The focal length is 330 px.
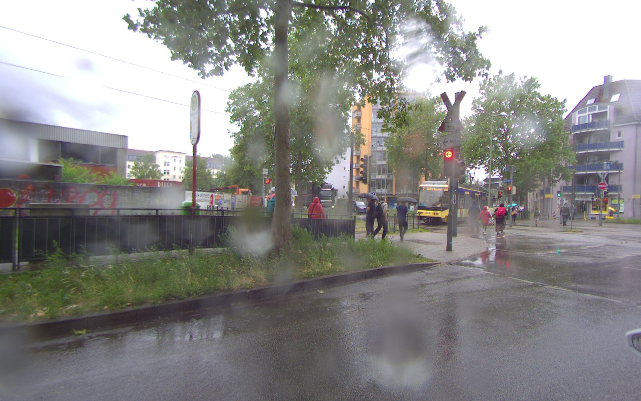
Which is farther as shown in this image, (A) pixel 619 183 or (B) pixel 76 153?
(A) pixel 619 183

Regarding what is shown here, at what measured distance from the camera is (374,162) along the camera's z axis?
67090 mm

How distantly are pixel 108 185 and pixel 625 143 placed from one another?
55.9m

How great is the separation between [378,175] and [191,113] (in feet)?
201

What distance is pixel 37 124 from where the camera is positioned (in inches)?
702

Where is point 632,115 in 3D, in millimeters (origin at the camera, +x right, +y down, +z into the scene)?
(38931, -10512, 41367)

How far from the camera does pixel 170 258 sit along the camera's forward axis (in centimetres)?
657

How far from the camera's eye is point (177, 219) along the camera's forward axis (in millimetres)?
7140

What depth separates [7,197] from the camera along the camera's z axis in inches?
495

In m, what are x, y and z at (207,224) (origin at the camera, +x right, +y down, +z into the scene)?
(-2.68, 0.48, 7.61)

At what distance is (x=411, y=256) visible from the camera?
8.48 m

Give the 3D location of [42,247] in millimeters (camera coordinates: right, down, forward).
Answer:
(-4782, 726, 5611)

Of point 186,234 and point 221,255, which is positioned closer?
point 221,255

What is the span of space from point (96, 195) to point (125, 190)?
134 centimetres

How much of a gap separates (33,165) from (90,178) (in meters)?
2.98

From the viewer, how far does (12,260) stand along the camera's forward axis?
5.44 meters

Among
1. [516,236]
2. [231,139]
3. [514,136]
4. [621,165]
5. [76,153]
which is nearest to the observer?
[516,236]

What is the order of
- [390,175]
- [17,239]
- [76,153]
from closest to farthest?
[17,239]
[76,153]
[390,175]

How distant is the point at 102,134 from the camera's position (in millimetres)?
19967

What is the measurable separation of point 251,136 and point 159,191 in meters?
11.4

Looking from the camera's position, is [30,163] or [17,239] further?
[30,163]

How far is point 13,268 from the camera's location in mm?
5227

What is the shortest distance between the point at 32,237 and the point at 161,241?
2.04m
